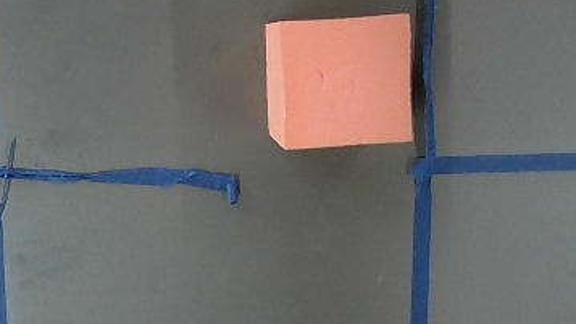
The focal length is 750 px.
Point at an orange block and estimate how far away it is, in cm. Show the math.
Pixel: (338, 70)
Endpoints: (336, 19), (344, 143)
Apparent size = √((344 − 336)² + (143 − 19)²) = 124 px
Actual size ≈ 5.7 cm
Distance from the camera = focal length × actual size / apparent size = 750 × 5.7 / 124 = 34.5 cm
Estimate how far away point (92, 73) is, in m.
0.396
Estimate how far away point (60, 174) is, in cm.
40.2
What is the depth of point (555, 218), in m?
0.420
